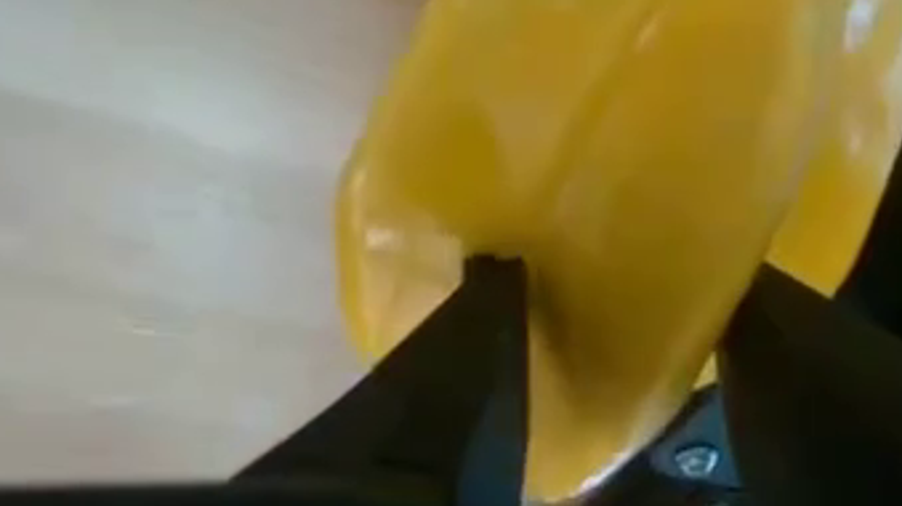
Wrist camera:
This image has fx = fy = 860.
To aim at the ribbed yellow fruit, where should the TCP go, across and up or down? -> It needs 0.1 centimetres right and 2.6 centimetres up.
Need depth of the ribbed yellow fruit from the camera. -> About 9.3 centimetres.
